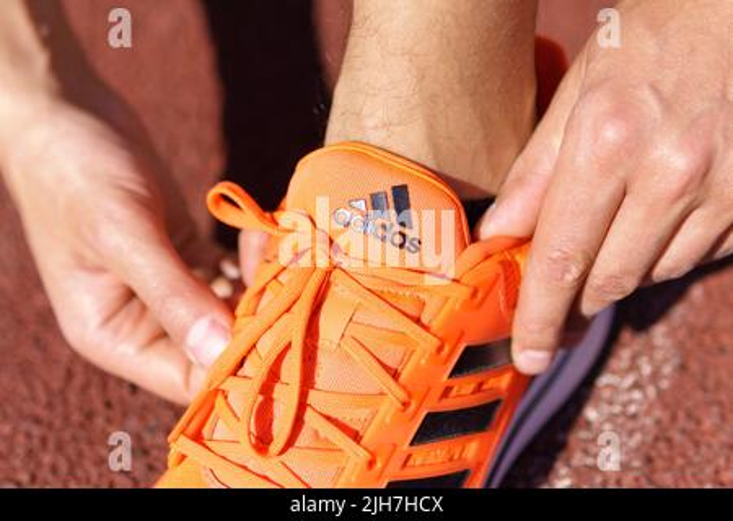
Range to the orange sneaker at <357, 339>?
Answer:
Approx. 669 millimeters.
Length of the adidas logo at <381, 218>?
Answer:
Approx. 34 millimeters.
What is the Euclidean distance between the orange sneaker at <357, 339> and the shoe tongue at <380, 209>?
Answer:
Approx. 54 millimeters.
